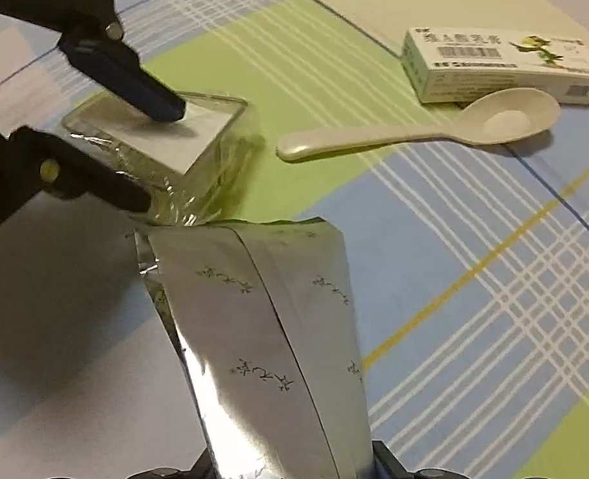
What's the spatial distance between the checked table located at (524, 276) and the pouch located at (272, 367) in centimetres?
Roughly 13.0 centimetres in a straight line.
I need to know: is the checked table located at (524, 276) over 10 centimetres from the camera? Reply YES or NO.
YES
Hey, which is nearer the camera, the point at (359, 176) or the pouch located at (272, 367)?
It looks like the pouch located at (272, 367) is nearer.
Camera-to-point at (250, 39) range in centimetres?
Approximately 25.4 centimetres.
